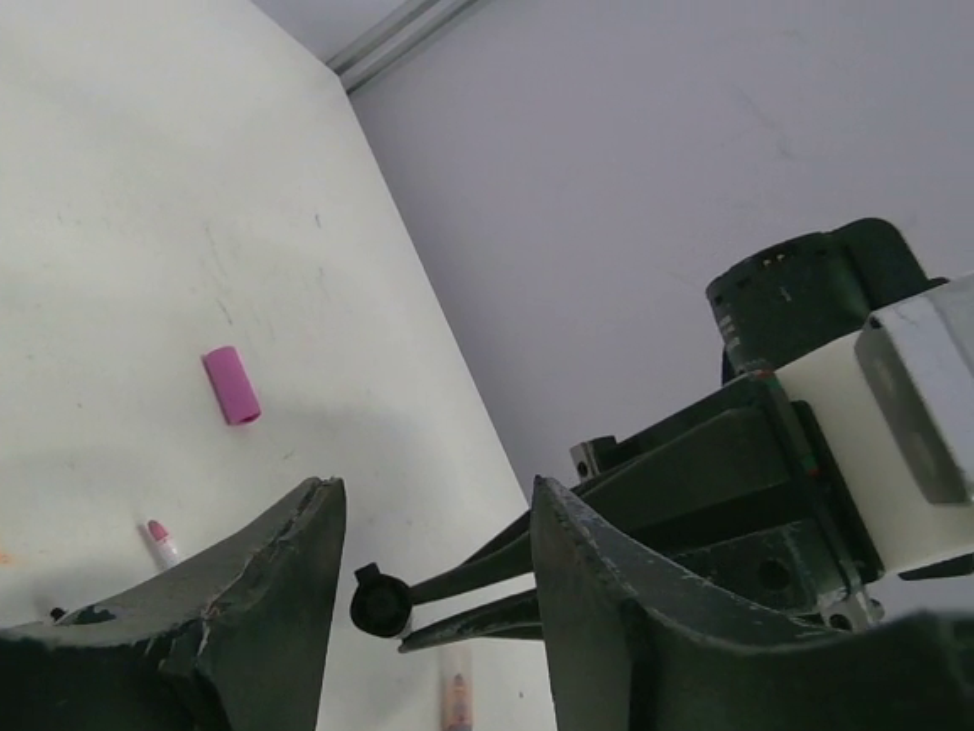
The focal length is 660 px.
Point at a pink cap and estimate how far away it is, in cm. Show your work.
Location: (237, 397)
Endpoints: (217, 348), (246, 422)
Span in the image = √((246 − 217)² + (422 − 348)²) = 79 px
True span ≈ 3.1 cm
Distance = focal length × true span / span in the image = 660 × 3.1 / 79 = 25.9 cm
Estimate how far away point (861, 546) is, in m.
0.16
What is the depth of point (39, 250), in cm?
21.3
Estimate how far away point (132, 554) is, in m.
0.19
